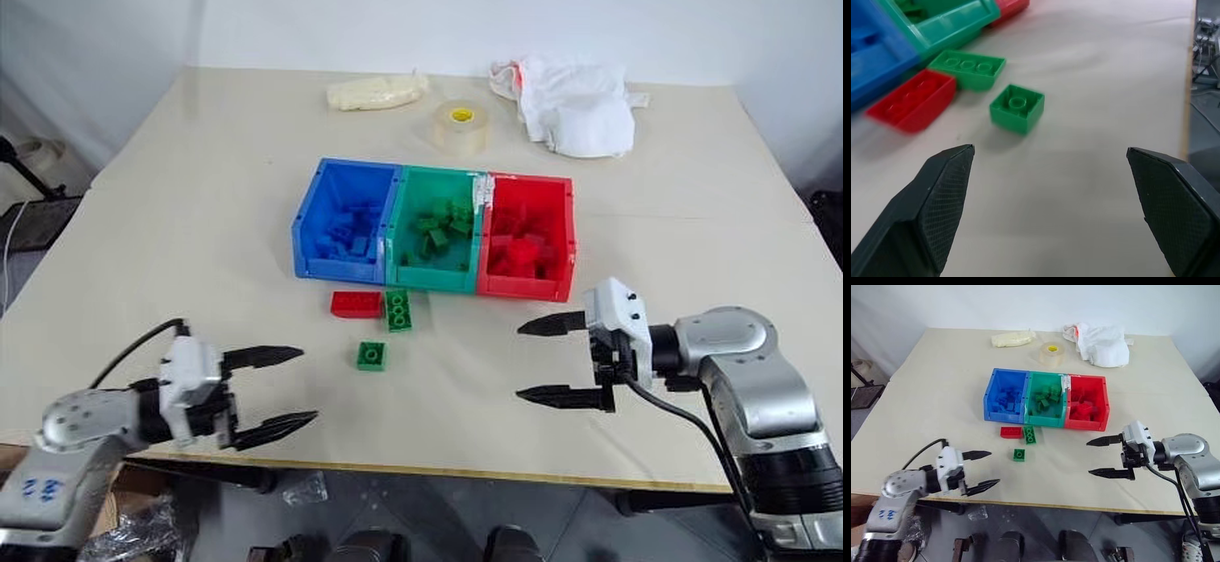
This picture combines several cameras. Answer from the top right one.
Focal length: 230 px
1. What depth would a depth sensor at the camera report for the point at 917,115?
15.9 cm
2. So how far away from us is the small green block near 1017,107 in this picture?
16.1 cm
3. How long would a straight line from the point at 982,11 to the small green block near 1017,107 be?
14.7 cm
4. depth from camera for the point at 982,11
24.1 cm
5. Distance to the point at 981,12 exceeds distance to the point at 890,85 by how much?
4.9 cm
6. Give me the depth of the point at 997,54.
24.4 cm
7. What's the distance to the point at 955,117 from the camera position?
17.8 cm
